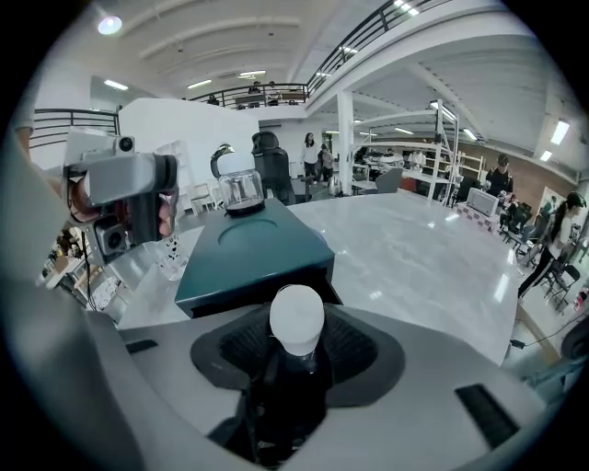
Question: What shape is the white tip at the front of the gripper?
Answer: It is rounded, like a dome.

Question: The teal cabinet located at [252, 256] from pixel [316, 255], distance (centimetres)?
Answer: About 6.7 centimeters apart.

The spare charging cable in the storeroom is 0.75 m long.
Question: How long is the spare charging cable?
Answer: The spare charging cable is 0.75 m long.

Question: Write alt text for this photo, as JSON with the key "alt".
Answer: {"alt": "Fisheye view of a glass kettle on a teal box-like object on a pale table, in a busy open workspace with a railed upper level."}

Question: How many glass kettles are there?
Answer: There is one glass kettle.

